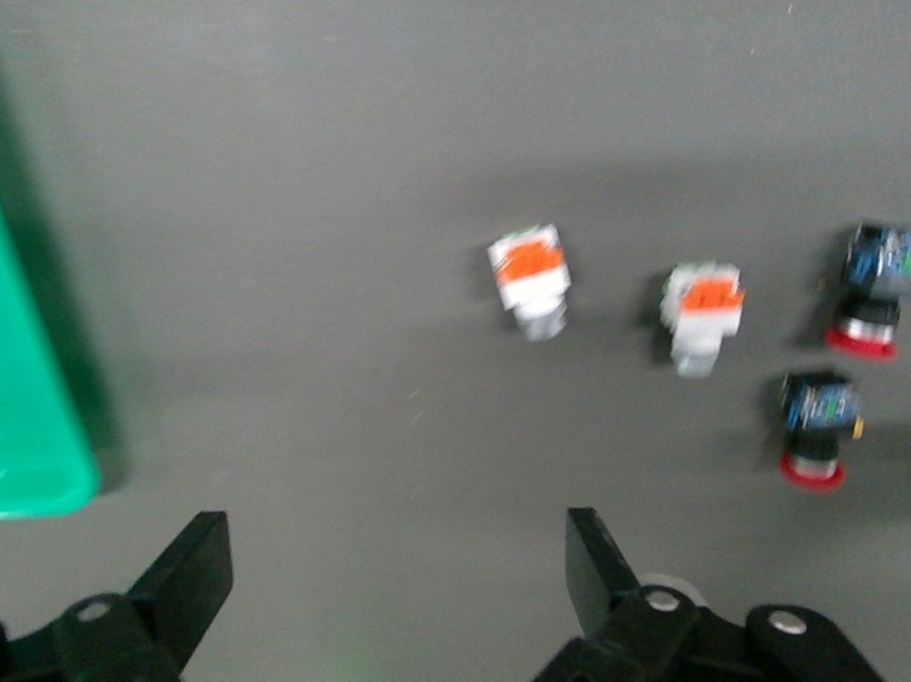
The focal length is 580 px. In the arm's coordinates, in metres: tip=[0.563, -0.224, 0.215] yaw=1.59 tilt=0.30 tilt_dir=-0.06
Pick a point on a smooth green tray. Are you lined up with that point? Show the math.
Smooth green tray: at (24, 464)
Going straight down, the gripper lands at: (427, 295)
Gap right in the picture ~ -0.305 m
Gap up in the picture ~ -0.129 m
Picture right, in the arm's axes = (cos(yaw), sin(yaw)) = (cos(1.59), sin(1.59)) = (-0.019, 1.000)
Picture up, in the arm's axes = (-sin(yaw), cos(yaw)) = (-1.000, -0.019)
Move = gap right * picture right + gap up * picture up = -0.305 * (-0.019, 1.000) + (-0.129) * (-1.000, -0.019) = (0.135, -0.303) m
Goal = tip + move = (0.563, -0.224) + (0.135, -0.303) = (0.698, -0.527) m
Distance to move = sqrt(0.135**2 + (-0.303)**2) = 0.332 m
Lined up (within 0.02 m)? 0.332 >= 0.02, so no
